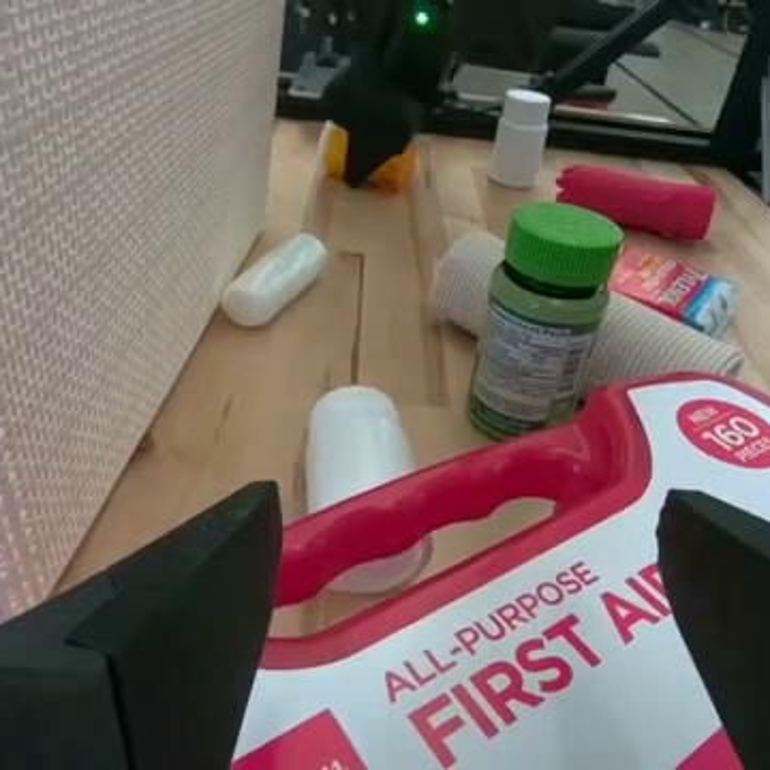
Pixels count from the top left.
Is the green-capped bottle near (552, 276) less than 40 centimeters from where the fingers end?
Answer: Yes
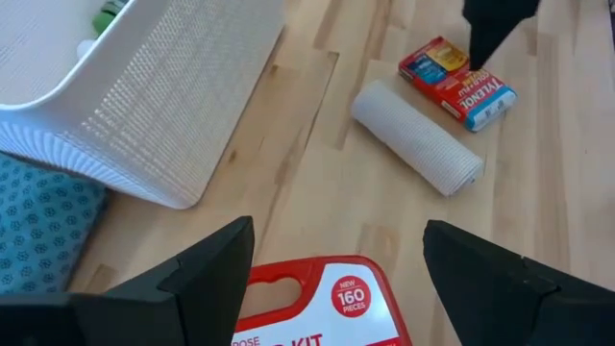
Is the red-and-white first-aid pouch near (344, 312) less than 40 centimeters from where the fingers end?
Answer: Yes
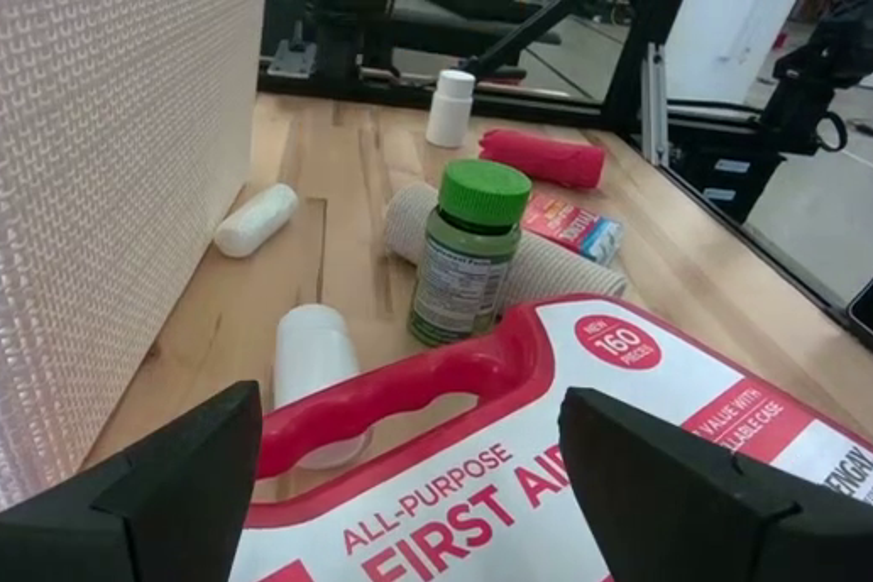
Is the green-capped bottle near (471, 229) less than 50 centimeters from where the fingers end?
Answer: Yes
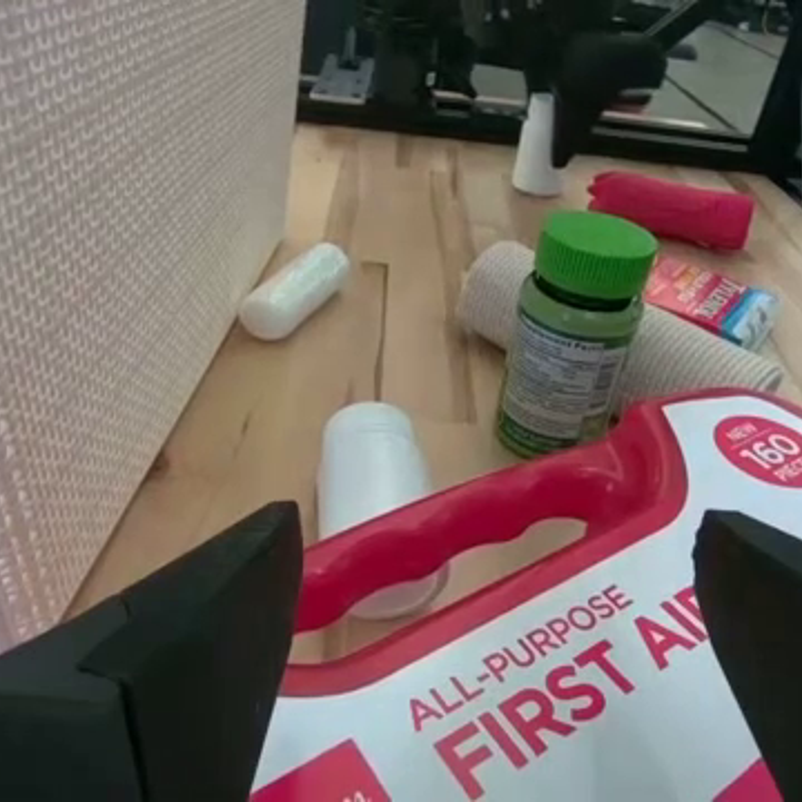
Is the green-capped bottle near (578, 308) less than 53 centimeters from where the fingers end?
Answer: Yes
